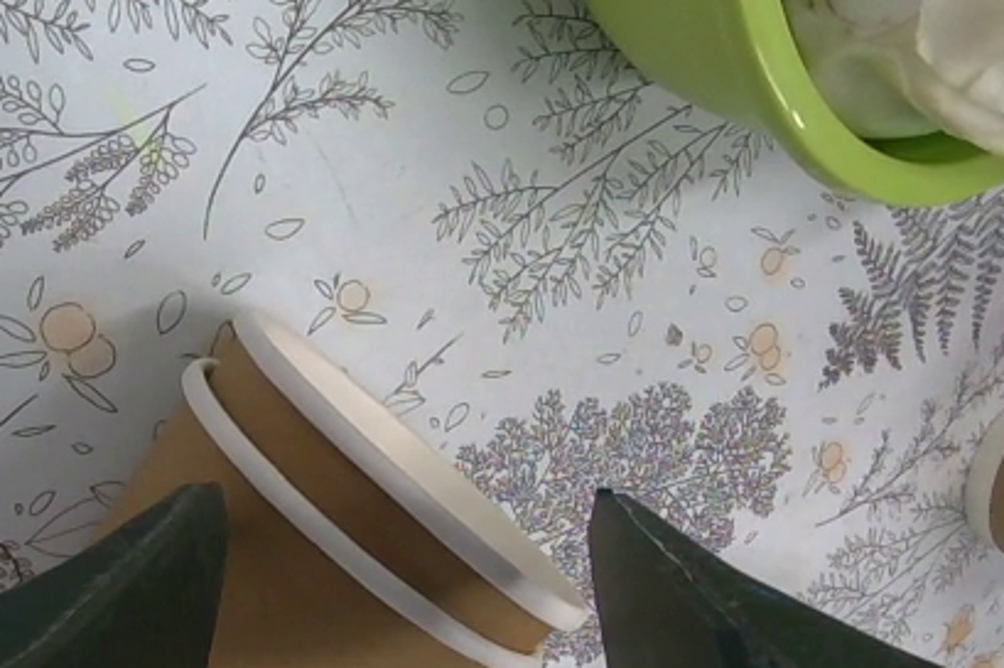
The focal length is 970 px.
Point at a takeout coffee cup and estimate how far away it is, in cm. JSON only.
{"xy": [381, 593], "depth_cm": 14.8}
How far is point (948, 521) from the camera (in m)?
0.371
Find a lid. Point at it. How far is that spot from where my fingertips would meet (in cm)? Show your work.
Where the fingertips would meet: at (406, 511), depth ≈ 14.9 cm
Lid: at (354, 435), depth ≈ 15.1 cm
Ahead = object depth - fingertip depth = 15.1 - 14.9 = 0.2 cm
Right of the fingertips ≈ -0.8 cm
Down from the fingertips ≈ -1.2 cm
Straight-line distance = √(ahead² + right² + down²) = √(0.2² + (-0.8)² + (-1.2)²) = 1.5 cm
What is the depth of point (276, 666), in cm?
15.8
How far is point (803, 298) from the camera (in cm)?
29.8
